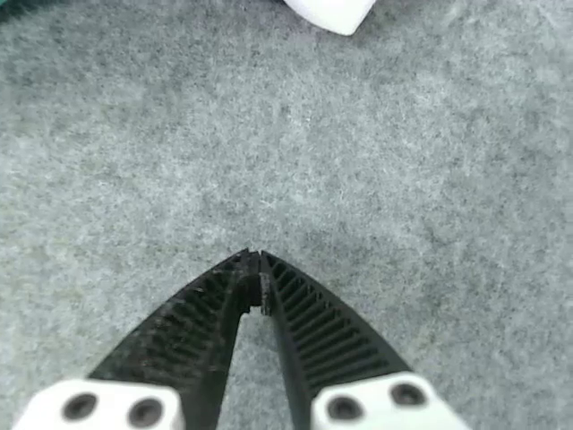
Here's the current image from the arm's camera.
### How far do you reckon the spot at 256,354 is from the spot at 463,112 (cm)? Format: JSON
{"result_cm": 11.3}

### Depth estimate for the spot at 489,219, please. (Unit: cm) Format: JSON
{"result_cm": 14.7}

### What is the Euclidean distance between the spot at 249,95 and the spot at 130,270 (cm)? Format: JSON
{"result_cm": 7.3}

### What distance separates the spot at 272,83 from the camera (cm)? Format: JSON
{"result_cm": 14.6}

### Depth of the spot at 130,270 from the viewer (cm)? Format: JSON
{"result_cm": 13.8}

